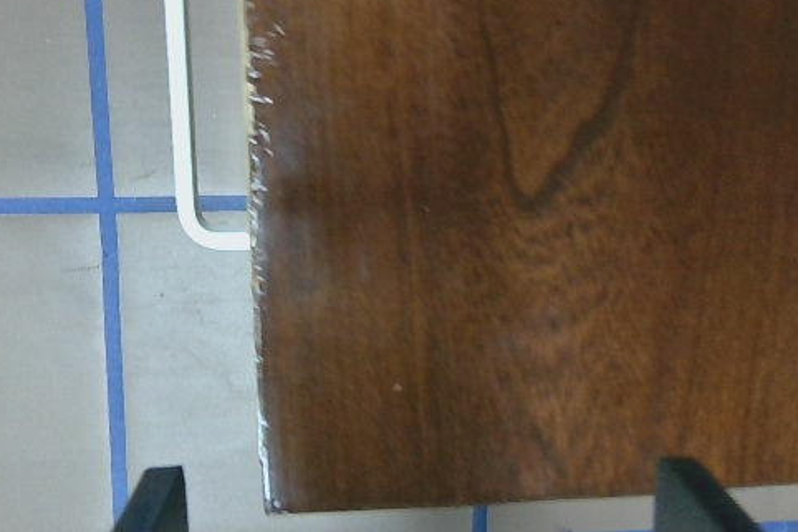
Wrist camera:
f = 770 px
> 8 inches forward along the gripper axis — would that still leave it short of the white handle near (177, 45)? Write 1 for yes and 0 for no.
1
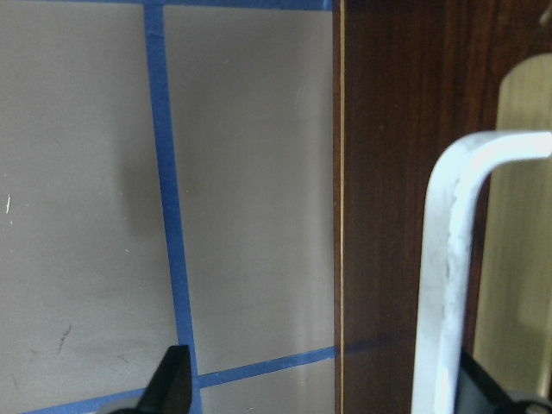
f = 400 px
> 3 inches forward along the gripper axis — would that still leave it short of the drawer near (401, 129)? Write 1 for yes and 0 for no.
0
